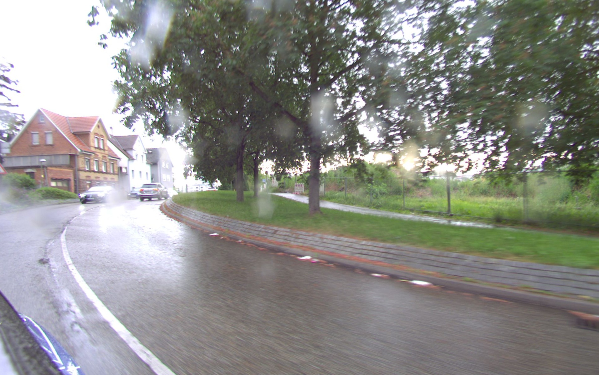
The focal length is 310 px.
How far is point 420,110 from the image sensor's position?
755 centimetres

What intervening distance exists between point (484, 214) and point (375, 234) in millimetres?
9527

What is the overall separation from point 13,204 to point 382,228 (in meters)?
23.0

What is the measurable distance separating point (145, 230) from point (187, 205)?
471 cm

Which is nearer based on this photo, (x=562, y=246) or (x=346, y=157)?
(x=562, y=246)

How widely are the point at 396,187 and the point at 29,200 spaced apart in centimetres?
2541

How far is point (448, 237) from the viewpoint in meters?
6.14

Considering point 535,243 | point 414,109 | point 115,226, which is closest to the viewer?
point 535,243

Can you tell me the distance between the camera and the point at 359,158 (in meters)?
12.9

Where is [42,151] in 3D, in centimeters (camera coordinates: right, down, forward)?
(-2917, -398, 3603)

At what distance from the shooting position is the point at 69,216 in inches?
601

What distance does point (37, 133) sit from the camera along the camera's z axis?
36013mm

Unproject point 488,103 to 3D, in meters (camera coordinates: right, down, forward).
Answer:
(3.97, -1.65, 6.36)

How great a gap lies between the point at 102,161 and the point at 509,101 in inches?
1816

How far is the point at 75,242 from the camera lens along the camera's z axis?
8.64m

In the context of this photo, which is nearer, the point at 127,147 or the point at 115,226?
the point at 115,226

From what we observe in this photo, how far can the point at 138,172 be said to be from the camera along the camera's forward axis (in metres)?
52.6

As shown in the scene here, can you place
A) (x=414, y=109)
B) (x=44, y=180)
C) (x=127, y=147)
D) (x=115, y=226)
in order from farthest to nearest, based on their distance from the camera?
(x=127, y=147), (x=44, y=180), (x=115, y=226), (x=414, y=109)

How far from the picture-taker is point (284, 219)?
9.20m

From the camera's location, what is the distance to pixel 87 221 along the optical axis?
13.1 meters

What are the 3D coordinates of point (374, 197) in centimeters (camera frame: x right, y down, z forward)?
(594, 82, 2311)

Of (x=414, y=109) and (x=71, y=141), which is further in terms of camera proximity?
(x=71, y=141)

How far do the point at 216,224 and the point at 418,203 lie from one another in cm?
1207
